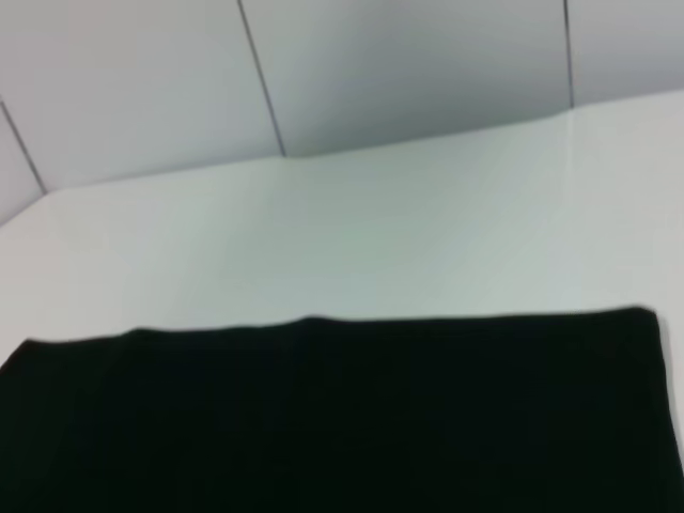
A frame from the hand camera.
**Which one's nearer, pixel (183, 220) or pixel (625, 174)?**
pixel (625, 174)

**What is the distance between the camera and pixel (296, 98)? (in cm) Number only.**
87.2

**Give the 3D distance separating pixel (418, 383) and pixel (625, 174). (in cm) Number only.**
32.9

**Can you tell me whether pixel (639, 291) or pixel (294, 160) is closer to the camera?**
pixel (639, 291)

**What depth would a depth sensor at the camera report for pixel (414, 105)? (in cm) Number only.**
84.7

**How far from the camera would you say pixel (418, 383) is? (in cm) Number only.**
42.6

